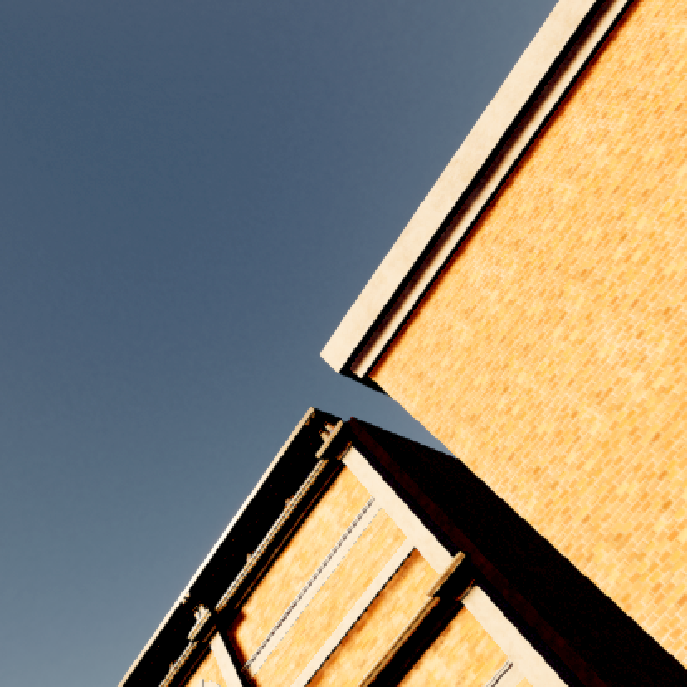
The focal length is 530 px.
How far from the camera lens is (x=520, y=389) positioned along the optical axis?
6.79m

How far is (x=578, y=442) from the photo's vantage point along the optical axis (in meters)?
6.06

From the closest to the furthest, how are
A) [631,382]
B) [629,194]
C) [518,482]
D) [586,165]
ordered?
1. [631,382]
2. [518,482]
3. [629,194]
4. [586,165]

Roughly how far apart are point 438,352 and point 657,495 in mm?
3456

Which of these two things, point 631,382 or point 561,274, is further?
point 561,274

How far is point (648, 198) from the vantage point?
6.64m

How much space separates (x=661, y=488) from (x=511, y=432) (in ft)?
5.88

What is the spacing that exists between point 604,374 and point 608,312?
780 millimetres

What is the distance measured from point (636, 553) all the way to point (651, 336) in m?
2.41

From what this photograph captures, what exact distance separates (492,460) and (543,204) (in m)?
3.65

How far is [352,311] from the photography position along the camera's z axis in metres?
9.02

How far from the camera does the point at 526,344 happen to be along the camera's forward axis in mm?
6971

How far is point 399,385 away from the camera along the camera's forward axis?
8.12 m

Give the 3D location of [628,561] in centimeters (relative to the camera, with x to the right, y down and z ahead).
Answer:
(298, 229, 526)

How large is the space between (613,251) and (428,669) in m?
5.66

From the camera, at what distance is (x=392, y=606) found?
22.2ft

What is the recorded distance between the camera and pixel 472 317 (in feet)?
25.3

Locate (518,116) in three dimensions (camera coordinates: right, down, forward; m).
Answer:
(2.61, -3.29, 8.24)

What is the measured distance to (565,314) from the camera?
22.2 feet

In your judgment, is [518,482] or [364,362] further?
[364,362]

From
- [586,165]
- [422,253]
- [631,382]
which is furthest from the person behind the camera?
[422,253]

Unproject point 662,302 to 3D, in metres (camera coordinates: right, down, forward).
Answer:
(3.64, -0.44, 6.05)

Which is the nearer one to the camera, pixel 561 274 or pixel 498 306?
pixel 561 274
